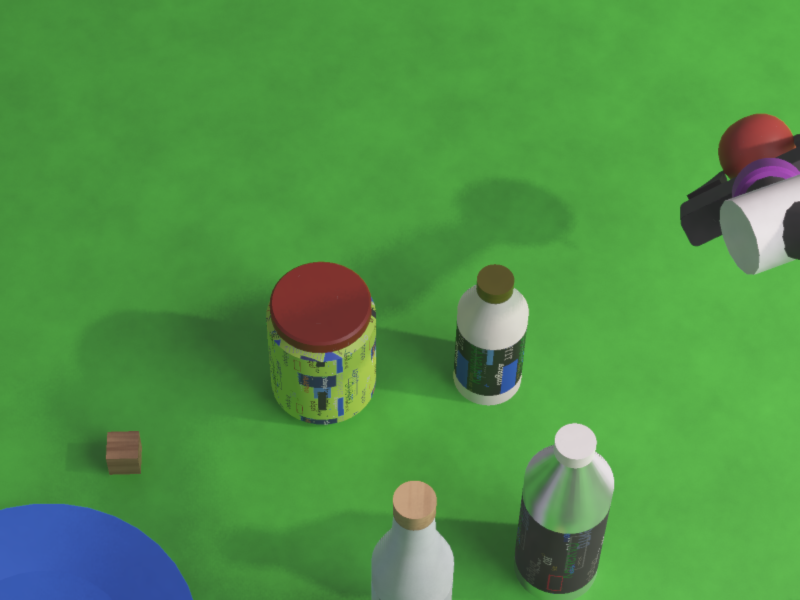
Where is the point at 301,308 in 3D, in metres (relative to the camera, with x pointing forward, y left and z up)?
(1.602, 0.079, -0.007)

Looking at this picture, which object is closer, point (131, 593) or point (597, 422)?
point (131, 593)

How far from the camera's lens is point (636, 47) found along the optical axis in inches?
75.85

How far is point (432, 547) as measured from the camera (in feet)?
4.662

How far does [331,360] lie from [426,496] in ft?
0.797

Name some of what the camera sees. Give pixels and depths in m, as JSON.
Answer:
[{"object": "cube", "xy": [124, 452], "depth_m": 1.637}, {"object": "jar", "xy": [322, 343], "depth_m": 1.584}]

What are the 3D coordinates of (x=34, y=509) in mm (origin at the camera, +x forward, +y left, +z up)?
(1618, 295, -169)

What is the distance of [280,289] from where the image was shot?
1612 millimetres

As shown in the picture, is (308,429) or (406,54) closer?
(308,429)

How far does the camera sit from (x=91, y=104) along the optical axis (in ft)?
6.165

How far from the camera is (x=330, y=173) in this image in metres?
1.836

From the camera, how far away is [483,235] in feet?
5.897

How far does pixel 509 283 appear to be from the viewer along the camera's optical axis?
1.592 metres

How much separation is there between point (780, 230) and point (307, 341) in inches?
16.23

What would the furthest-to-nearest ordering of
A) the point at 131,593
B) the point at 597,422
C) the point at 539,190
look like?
the point at 539,190
the point at 597,422
the point at 131,593

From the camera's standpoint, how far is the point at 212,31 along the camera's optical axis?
6.340ft

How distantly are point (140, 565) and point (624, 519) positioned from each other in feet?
1.289

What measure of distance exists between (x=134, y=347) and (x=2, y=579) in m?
0.240
